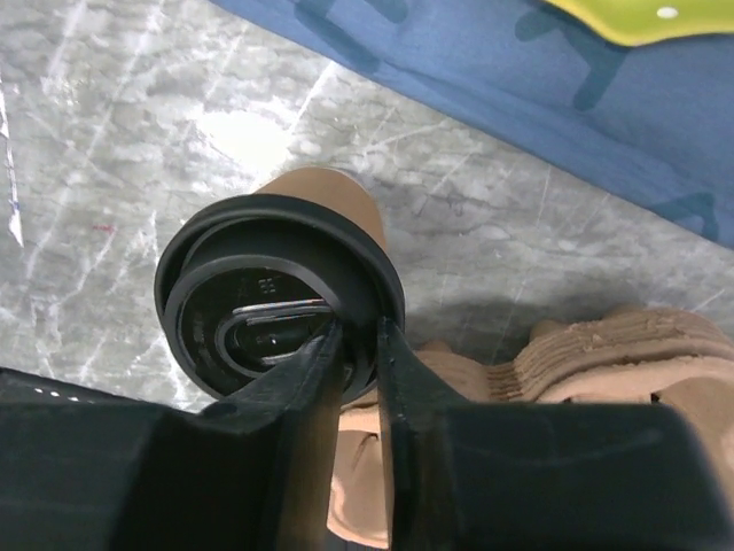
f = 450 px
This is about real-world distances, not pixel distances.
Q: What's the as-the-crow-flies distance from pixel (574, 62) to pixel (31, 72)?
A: About 9.9 inches, straight-line.
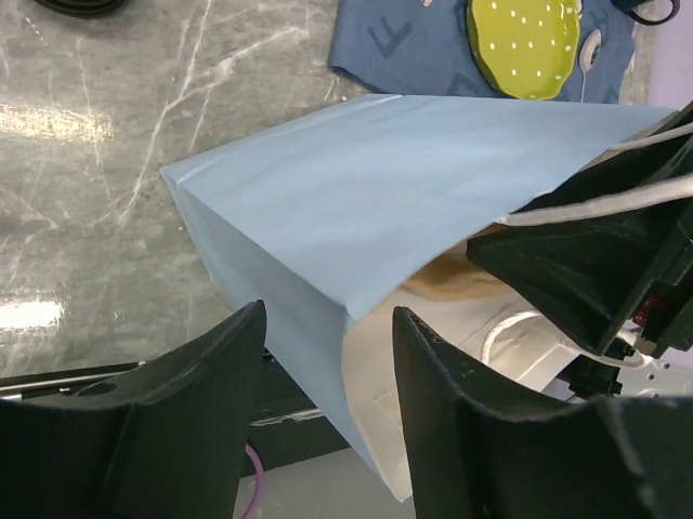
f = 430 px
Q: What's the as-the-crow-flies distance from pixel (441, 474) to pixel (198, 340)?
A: About 2.5 inches, straight-line.
